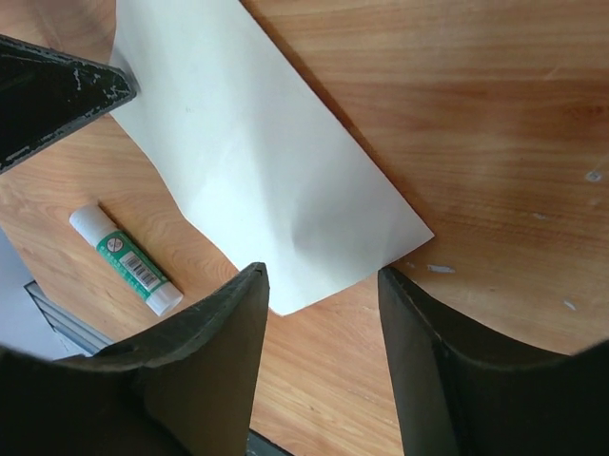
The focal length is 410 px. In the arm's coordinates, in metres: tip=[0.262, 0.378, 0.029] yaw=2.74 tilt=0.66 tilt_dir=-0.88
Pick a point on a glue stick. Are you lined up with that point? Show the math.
Glue stick: at (90, 220)
Where the gripper would land if lowered vertically: (334, 255)
Error right in the image ≈ -0.179 m
Error up in the image ≈ -0.042 m (measured in the arm's xy plane; from this camera angle, the point appears above the landing spot)
Image right, in the arm's axes = (cos(yaw), sin(yaw)) = (cos(2.74), sin(2.74)) = (-0.920, 0.391)
Image up, in the arm's axes = (-sin(yaw), cos(yaw)) = (-0.391, -0.920)
Move = error right · image right + error up · image up = -0.179 · (-0.920, 0.391) + (-0.042) · (-0.391, -0.920) = (0.181, -0.031) m
Goal = tip + move = (0.262, 0.378) + (0.181, -0.031) = (0.443, 0.347) m
Length of the move = √(0.181² + (-0.031)²) = 0.184 m
Lined up (within 0.02 m)? 0.184 ≥ 0.02, so no
